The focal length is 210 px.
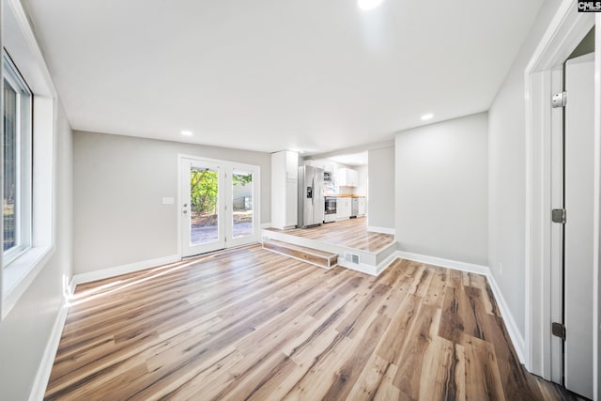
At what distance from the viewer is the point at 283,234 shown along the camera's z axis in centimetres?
489

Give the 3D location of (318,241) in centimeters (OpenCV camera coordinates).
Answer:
(36, 82, 411)

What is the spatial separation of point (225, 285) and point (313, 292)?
124 cm

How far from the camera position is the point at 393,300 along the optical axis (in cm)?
242

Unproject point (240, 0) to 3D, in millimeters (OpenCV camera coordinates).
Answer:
(-346, -1161, 1207)

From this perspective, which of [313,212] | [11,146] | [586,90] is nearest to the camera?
[586,90]

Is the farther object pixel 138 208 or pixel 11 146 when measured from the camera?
pixel 138 208

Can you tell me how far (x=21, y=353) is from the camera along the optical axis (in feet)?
3.68

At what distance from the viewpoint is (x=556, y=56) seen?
1.26 metres

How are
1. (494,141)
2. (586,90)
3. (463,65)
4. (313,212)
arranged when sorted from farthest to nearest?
1. (313,212)
2. (494,141)
3. (463,65)
4. (586,90)

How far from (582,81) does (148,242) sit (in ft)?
17.4

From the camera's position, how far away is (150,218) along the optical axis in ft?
12.5

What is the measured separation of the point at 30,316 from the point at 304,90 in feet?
8.99

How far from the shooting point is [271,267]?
362cm

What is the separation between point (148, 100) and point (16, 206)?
153cm

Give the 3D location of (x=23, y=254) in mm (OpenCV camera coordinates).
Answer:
(-1961, 378, 1469)

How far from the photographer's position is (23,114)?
1.61 metres

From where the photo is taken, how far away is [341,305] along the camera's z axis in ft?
7.66

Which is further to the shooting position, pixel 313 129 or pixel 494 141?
pixel 313 129

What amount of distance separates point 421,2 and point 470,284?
3193 millimetres

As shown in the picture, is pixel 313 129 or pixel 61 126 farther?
pixel 313 129

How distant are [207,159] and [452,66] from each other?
14.0 feet

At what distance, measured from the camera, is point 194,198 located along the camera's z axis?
437 cm
